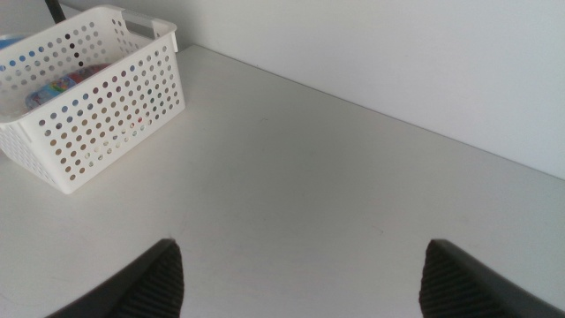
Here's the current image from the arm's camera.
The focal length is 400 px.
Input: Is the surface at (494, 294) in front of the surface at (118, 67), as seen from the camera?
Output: yes
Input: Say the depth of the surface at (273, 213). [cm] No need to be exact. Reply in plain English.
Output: It's 52 centimeters away.
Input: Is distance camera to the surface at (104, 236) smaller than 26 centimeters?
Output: no
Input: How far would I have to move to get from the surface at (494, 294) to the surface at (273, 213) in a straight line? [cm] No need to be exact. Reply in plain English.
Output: That's roughly 45 centimeters.
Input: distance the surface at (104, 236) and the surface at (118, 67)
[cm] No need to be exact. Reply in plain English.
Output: approx 22 centimeters
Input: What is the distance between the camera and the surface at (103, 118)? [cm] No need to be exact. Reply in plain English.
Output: 55 centimeters from the camera.
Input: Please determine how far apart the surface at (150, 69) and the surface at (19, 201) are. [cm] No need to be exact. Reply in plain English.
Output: My estimate is 26 centimeters.
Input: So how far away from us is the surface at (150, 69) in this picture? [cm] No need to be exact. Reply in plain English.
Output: That's 58 centimeters.
